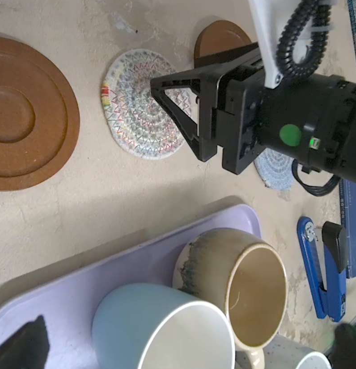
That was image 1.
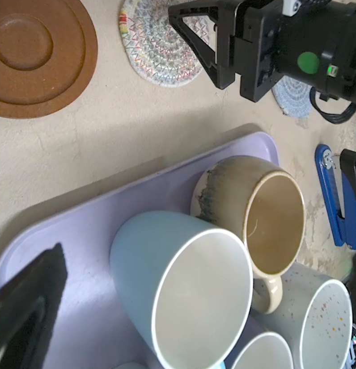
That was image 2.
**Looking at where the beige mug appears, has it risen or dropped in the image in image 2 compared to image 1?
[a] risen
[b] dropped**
a

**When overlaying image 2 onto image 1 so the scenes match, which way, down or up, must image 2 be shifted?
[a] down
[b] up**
a

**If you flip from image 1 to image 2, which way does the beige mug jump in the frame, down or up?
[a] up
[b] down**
a

